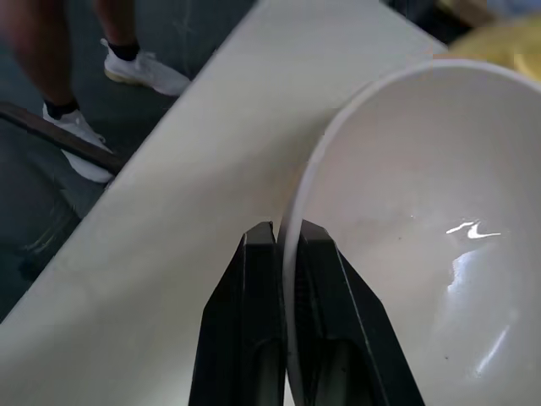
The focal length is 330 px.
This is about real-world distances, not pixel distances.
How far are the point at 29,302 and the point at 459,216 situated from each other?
243mm

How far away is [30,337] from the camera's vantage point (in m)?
0.197

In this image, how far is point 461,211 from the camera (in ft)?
0.455

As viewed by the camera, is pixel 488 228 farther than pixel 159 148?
No

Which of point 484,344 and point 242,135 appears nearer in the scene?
point 484,344

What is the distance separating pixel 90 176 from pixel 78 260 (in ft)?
2.737

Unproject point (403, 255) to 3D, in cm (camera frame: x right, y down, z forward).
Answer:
(5.6, 2.1, 13.4)

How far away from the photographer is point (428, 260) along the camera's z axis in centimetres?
13.8

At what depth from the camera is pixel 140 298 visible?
0.733ft

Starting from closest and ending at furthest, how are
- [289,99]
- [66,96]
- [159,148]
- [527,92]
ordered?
[527,92], [159,148], [289,99], [66,96]

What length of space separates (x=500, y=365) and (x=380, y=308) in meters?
0.108

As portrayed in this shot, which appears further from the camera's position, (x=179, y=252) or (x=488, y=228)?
(x=179, y=252)

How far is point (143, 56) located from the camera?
1115 millimetres

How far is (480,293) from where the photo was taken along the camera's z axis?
0.456 feet

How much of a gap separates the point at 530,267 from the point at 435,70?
0.329 ft

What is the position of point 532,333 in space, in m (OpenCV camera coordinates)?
(0.108, 0.053, 0.134)

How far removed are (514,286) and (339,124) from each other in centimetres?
11.5

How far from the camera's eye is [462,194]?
13.7 cm

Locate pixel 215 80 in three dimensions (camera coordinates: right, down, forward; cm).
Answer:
(-5.0, -11.9, 32.5)

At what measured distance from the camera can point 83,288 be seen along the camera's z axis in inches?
8.49

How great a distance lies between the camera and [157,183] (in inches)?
10.29

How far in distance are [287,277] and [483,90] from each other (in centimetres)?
9.1

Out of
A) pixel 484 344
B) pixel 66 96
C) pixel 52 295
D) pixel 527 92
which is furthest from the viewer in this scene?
pixel 66 96
